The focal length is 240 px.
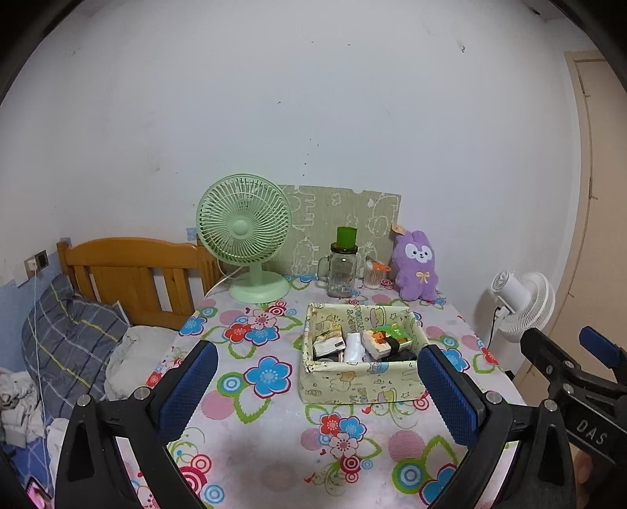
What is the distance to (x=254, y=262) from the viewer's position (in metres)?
0.557

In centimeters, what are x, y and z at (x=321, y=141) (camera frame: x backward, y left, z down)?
(-62.0, -1.6, -38.2)

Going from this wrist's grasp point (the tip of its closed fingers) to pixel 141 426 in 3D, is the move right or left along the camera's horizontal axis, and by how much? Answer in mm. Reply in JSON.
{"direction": "left", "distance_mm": 51}

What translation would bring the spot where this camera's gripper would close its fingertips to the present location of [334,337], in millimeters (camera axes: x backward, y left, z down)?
(-242, -29, 66)

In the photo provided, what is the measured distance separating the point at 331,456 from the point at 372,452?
5.6 cm

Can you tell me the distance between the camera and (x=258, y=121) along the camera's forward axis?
585mm

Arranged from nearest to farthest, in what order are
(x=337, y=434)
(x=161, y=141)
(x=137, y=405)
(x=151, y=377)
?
(x=137, y=405) < (x=337, y=434) < (x=151, y=377) < (x=161, y=141)

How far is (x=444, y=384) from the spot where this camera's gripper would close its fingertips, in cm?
7.3

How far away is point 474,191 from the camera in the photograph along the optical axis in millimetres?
672

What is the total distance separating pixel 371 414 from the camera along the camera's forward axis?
1.046 ft

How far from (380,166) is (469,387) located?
699 millimetres

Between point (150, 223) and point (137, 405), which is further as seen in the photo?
point (150, 223)

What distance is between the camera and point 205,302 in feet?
1.925

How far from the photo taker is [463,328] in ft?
1.734

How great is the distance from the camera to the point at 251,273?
0.642 m

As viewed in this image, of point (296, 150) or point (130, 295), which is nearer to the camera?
point (296, 150)

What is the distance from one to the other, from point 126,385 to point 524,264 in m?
1.464

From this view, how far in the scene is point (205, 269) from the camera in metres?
0.721

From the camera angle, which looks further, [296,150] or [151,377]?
[296,150]

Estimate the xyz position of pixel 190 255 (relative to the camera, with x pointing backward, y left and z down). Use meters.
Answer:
(-0.706, 0.407, -0.059)

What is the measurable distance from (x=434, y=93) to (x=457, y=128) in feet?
0.455

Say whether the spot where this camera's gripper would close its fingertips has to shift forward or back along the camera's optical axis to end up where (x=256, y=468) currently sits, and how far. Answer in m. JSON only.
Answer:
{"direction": "forward", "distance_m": 0.097}

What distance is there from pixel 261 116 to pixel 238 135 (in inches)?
3.46

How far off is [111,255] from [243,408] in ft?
2.747

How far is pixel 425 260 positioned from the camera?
0.653 m

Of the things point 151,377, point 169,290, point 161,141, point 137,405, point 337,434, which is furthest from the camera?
point 169,290

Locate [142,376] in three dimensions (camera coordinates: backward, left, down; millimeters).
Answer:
(-420, 406, 239)
